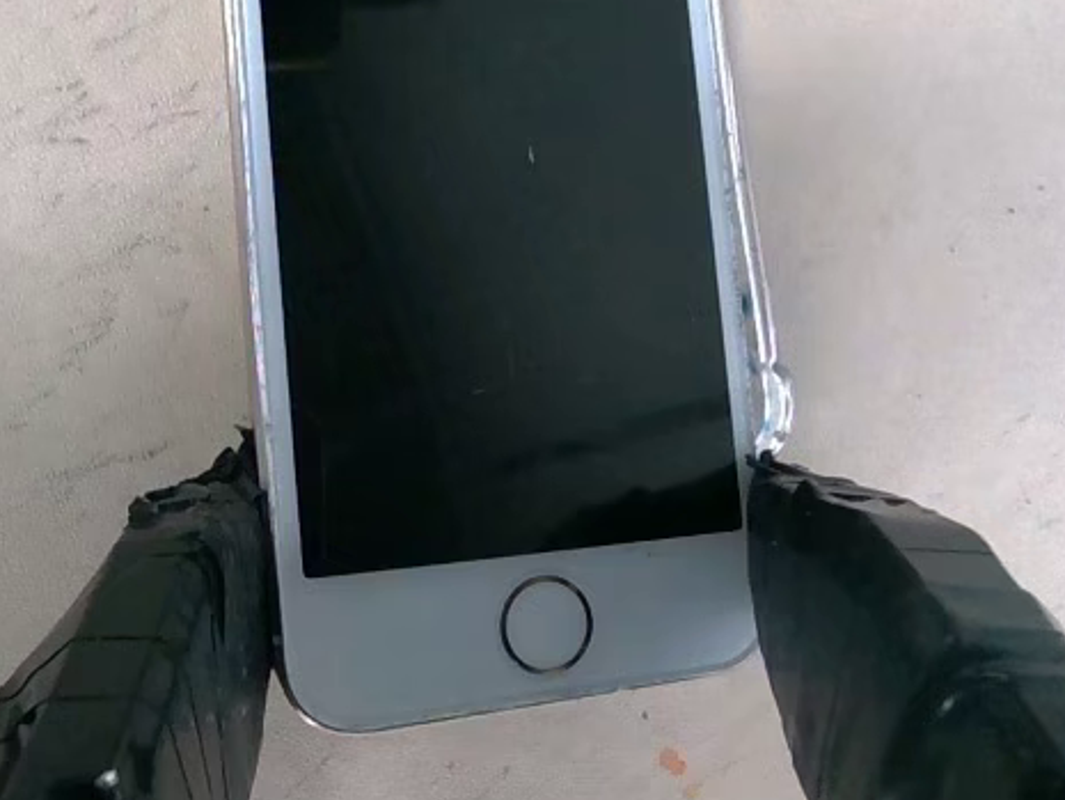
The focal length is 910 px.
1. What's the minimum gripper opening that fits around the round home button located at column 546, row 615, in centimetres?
~1.0 cm
